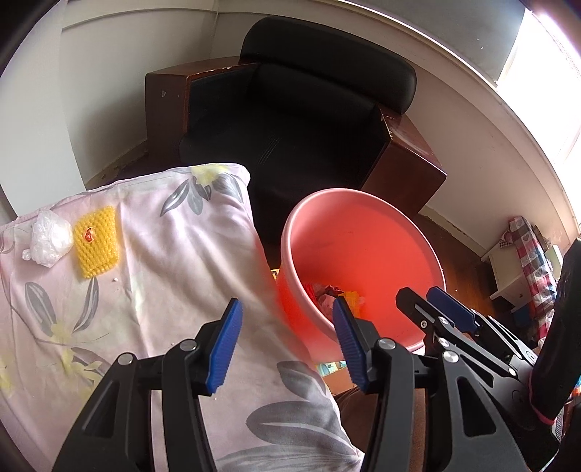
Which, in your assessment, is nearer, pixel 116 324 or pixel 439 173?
pixel 116 324

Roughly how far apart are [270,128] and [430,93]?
855mm

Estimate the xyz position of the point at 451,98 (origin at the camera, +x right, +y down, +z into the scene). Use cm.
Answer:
(82.9, -75.0, 71.5)

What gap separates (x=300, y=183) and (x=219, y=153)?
241 mm

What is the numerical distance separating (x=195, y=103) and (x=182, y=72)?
0.381 ft

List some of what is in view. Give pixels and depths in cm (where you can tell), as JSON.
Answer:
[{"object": "pink bin", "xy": [363, 232], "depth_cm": 34.7}, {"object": "yellow net", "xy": [96, 247]}, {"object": "clear bag", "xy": [49, 238]}, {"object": "sheet", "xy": [163, 291], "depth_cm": 19.0}]

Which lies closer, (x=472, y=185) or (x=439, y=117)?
(x=439, y=117)

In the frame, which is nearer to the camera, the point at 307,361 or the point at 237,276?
the point at 307,361

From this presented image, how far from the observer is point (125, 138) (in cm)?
79.3

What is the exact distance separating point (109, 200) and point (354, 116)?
88.9cm

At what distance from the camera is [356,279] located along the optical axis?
0.404m

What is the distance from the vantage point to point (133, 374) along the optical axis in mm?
54

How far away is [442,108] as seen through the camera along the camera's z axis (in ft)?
2.554

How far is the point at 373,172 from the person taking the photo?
50.0 cm

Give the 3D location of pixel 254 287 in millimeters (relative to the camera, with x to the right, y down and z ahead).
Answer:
(-33, 39, 207)

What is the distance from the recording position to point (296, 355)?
7.00 inches

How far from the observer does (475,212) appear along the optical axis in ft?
3.663

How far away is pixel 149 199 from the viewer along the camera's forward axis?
0.233m
